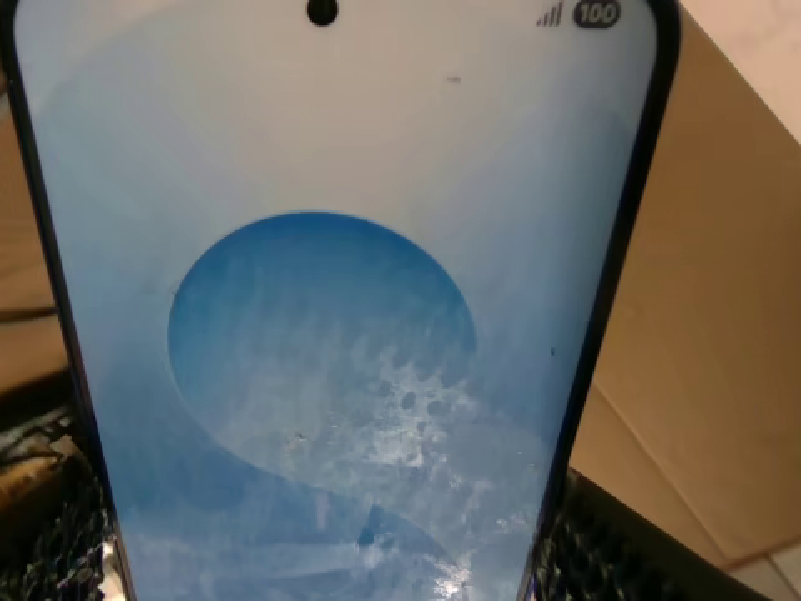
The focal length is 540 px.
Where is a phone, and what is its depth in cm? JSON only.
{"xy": [336, 174], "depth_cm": 6.9}
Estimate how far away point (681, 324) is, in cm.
81.0
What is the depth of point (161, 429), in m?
0.09
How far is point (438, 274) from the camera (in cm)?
7.3
